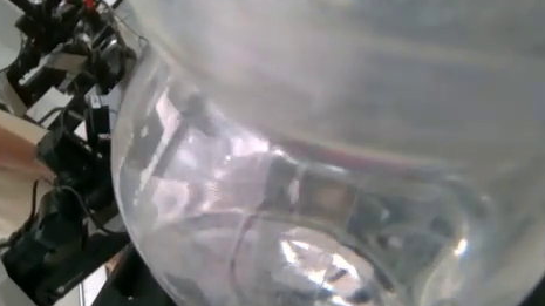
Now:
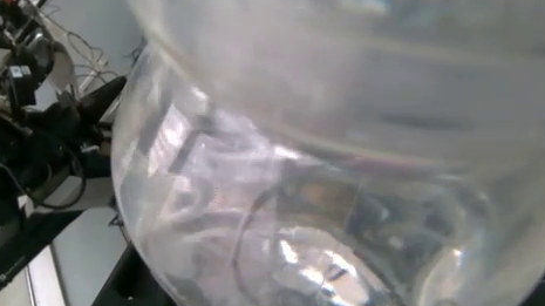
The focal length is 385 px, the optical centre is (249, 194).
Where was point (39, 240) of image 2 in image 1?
[96, 259]
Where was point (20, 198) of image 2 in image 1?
[84, 220]
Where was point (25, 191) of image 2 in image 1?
[89, 214]
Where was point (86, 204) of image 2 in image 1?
hidden
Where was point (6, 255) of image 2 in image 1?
[66, 269]
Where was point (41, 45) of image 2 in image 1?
[115, 52]
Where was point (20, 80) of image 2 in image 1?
[98, 110]
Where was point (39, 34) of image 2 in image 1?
[113, 41]
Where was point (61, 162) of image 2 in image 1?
hidden
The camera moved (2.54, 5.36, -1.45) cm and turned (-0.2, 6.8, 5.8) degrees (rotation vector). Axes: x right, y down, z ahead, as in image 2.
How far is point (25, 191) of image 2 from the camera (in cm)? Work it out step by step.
Match in image 1: (89, 214)
Lens distortion: small
Without the rotation = (89, 214) rotated by (0.2, -6.8, -5.8) degrees = (36, 233)
Shift in y = 233 − 191 = 42 px
Pixels from centre = 233 − 194 = 39 px
Depth = (focal length × move down − pixels from centre × move ahead) / shift = (385 × 5.36 − 39 × (-1.45)) / 42 = (2063.6 − (-56.55)) / 42 = 2120.15 / 42 = 50.5 cm
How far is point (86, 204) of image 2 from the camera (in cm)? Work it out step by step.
Match in image 1: hidden, so can't triangulate
Depth ≈ 55.6 cm
